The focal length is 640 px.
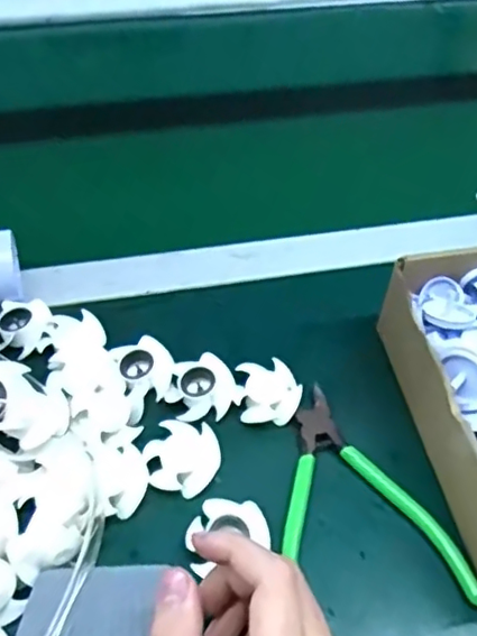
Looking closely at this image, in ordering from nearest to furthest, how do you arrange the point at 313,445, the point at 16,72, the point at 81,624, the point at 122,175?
the point at 81,624 → the point at 313,445 → the point at 122,175 → the point at 16,72

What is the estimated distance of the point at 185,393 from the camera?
0.411 m

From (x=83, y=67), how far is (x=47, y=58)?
4.7 cm

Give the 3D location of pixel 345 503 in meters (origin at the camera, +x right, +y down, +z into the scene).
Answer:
(0.062, 0.108, 0.384)

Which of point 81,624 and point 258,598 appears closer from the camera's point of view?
point 258,598

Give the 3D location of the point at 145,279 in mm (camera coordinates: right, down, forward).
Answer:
(-72, -30, 489)

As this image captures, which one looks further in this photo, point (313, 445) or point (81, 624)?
point (313, 445)

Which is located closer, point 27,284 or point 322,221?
point 27,284

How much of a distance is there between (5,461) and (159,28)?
0.622 meters

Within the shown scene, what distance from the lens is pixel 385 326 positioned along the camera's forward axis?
452 mm

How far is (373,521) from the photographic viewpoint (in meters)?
0.380

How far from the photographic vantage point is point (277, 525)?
37.2 cm

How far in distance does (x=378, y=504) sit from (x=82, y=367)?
0.199 metres

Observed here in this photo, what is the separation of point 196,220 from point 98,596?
1.194 feet

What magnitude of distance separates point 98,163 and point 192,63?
362 mm

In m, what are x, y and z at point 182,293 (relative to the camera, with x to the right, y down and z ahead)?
(-0.042, -0.019, 0.479)

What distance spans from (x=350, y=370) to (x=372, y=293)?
2.97 inches

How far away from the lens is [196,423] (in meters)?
0.399

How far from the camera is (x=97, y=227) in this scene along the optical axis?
0.567m

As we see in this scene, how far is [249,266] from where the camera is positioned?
19.70 inches

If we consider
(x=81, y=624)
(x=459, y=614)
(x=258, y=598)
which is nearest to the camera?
(x=258, y=598)

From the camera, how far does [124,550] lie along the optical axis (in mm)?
360

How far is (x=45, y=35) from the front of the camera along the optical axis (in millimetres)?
747
